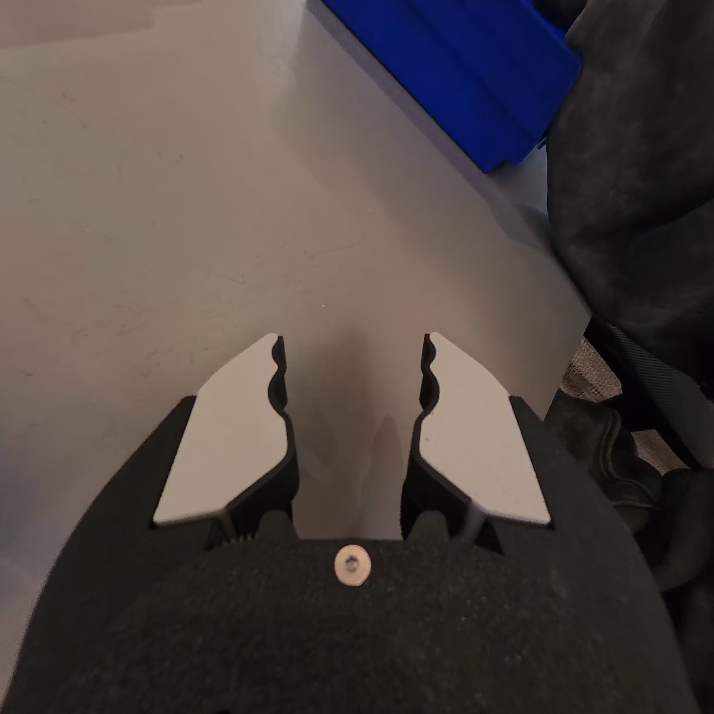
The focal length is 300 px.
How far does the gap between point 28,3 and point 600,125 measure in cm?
40.7

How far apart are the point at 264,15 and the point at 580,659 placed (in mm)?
434

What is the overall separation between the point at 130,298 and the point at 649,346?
41.8 cm

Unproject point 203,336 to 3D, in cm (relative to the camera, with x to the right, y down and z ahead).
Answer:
(-8.6, -1.2, 16.7)

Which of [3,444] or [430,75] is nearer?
[3,444]

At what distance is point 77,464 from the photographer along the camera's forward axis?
132mm

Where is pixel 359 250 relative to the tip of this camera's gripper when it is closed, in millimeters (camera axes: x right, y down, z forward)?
(3, -70, 81)

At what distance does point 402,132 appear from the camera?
0.29 m

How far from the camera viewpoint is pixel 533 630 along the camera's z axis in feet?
0.14

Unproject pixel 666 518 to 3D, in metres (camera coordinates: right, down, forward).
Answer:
(0.253, 0.132, 0.245)

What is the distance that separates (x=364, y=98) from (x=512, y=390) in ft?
0.97

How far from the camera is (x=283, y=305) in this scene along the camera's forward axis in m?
0.19

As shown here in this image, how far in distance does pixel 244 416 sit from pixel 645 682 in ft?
0.28

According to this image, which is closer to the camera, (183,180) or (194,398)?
(194,398)

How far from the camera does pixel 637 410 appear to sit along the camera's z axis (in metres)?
0.35

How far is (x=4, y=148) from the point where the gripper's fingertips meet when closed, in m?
0.22

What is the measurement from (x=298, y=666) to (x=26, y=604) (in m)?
0.15

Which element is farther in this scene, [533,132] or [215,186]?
[533,132]

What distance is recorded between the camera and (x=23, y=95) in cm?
17.4

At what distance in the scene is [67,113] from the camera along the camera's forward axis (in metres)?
0.18

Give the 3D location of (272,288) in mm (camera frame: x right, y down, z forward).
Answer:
(-54, -44, 191)

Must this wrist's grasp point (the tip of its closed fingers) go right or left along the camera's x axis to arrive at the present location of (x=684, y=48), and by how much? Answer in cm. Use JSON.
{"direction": "right", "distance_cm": 21.6}

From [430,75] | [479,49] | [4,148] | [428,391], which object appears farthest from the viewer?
[430,75]

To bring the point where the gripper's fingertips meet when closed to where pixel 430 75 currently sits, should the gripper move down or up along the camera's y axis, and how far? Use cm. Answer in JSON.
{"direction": "up", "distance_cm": 25.9}

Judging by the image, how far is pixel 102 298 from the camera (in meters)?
0.16

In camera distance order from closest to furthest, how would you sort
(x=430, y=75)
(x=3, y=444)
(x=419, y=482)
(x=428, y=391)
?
(x=419, y=482), (x=428, y=391), (x=3, y=444), (x=430, y=75)

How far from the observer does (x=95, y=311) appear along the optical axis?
0.15 meters
